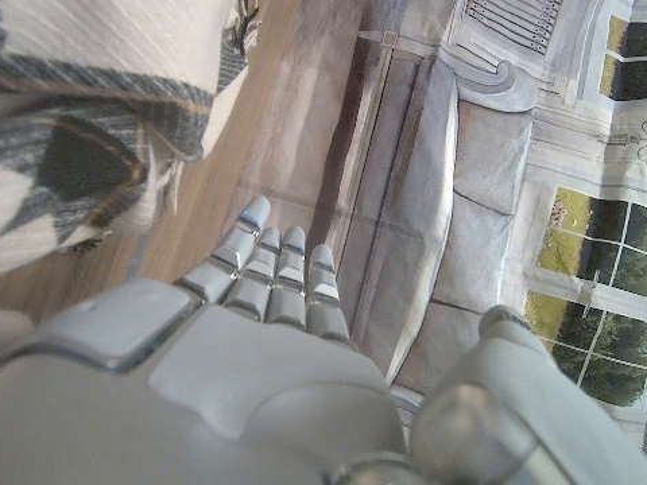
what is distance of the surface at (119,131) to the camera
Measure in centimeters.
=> 12.4 cm
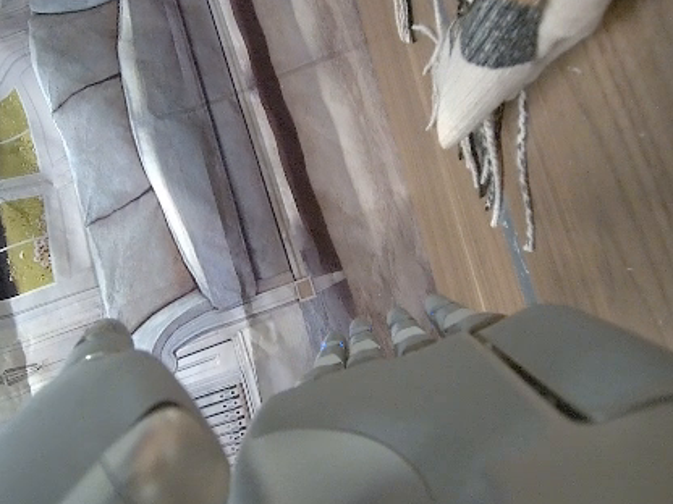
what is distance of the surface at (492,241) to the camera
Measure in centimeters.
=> 29.9 cm
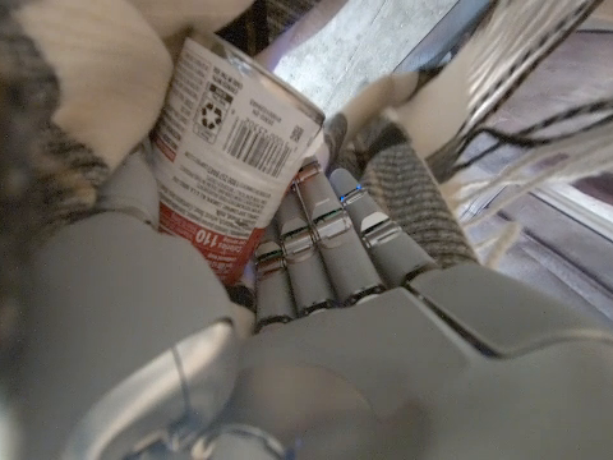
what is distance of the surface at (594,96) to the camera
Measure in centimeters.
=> 52.0 cm
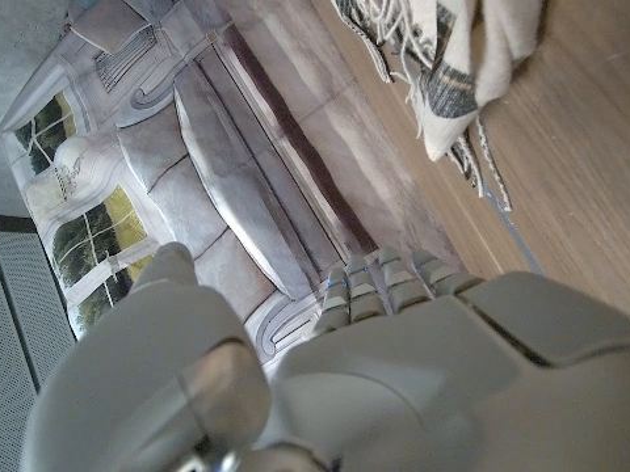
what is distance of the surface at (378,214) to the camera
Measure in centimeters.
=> 56.7 cm
